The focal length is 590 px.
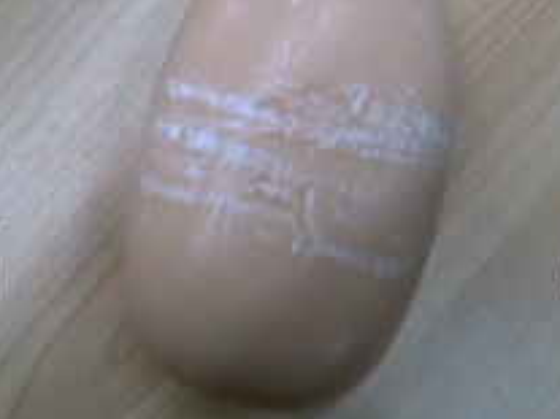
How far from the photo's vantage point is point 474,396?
13.6 centimetres

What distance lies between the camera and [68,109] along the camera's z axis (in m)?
0.126

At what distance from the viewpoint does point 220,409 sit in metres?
0.132

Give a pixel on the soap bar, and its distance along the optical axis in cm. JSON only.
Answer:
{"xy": [296, 163], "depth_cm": 10.5}

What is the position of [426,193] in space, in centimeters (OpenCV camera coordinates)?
(2.7, -0.3, 11.3)

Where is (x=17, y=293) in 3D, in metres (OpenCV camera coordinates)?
(-0.059, 0.019, 0.127)

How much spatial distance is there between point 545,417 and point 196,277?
8.5 centimetres

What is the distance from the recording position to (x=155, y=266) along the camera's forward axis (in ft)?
0.360

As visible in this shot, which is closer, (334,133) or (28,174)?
(334,133)

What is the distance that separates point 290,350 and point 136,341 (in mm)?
40

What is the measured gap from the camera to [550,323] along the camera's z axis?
13.7cm

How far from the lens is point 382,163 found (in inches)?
4.25

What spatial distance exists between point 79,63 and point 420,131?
7.4cm

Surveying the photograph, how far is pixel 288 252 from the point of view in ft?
0.347

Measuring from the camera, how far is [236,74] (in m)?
0.105

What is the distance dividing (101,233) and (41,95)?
1.33 inches

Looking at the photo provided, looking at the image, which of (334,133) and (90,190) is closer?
(334,133)

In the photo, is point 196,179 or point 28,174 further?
point 28,174
